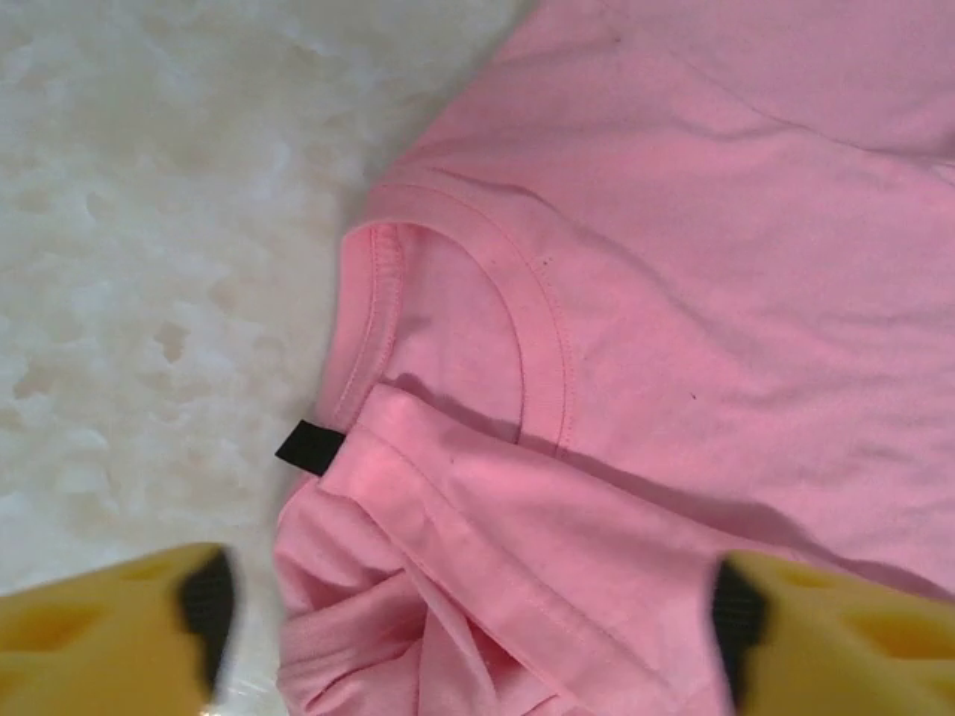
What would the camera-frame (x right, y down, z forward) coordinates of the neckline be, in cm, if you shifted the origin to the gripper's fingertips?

[2.9, -5.0, 13.2]

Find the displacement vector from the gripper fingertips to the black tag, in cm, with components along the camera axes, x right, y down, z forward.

[-5.6, -0.6, 10.8]

